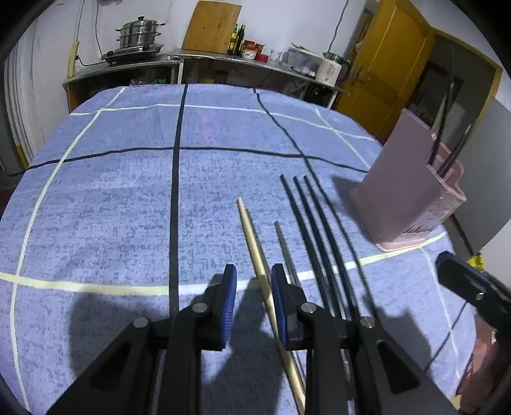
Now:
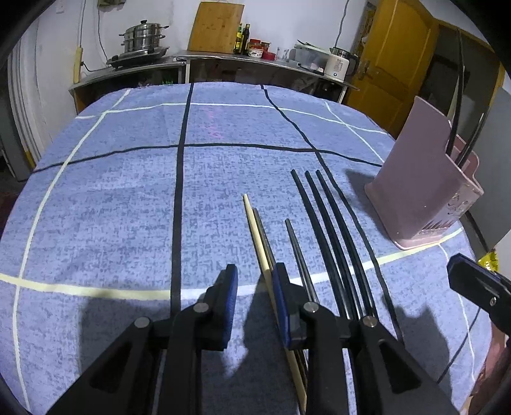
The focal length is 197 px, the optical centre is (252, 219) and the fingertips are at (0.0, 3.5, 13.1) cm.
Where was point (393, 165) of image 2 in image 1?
[378, 172]
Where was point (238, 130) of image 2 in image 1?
[231, 135]
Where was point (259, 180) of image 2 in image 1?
[250, 184]
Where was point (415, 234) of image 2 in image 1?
[397, 237]
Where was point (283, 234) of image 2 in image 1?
[272, 235]
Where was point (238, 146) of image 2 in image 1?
[231, 150]
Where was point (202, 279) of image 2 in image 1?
[198, 276]
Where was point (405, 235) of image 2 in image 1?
[387, 238]
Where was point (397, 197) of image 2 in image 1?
[380, 202]
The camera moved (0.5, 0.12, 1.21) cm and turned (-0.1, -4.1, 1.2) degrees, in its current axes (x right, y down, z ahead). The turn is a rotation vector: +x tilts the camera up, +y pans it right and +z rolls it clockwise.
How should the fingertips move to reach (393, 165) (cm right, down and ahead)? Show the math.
Same point in image 1: (378, 172)
Lens distortion: too large to triangulate
Depth ~ 17.0 cm
Right of the camera ~ 15.5 cm
Down from the camera ~ -5.9 cm
Offset = (right, down, depth) - fingertips = (15.5, -5.9, 17.0) - (0.0, 3.5, 13.1) = (15.5, -9.4, 3.9) cm
Between the fingers? no
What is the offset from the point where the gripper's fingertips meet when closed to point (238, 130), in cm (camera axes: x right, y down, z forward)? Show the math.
Same point in image 1: (231, 135)
Lens distortion: small
With the camera's turn undone = (231, 135) rotated by (0.1, 4.1, -1.2) degrees = (243, 135)
Shift in x = 243 - 238 = 5 px, too small to triangulate
Depth ~ 23.9 cm
Right of the camera ~ -1.8 cm
Down from the camera ~ -11.6 cm
Offset = (right, down, depth) - fingertips = (-1.8, -11.6, 23.9) - (0.0, 3.5, 13.1) = (-1.8, -15.1, 10.8) cm
Between the fingers? no
